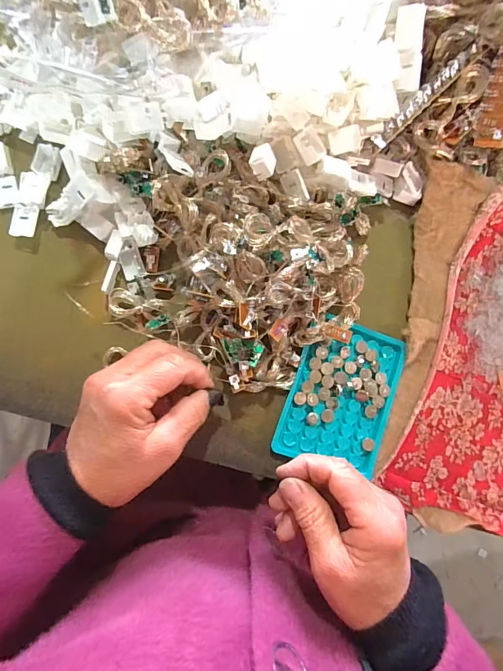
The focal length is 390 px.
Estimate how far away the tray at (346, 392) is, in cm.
34.7
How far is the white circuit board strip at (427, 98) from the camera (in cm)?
31.6
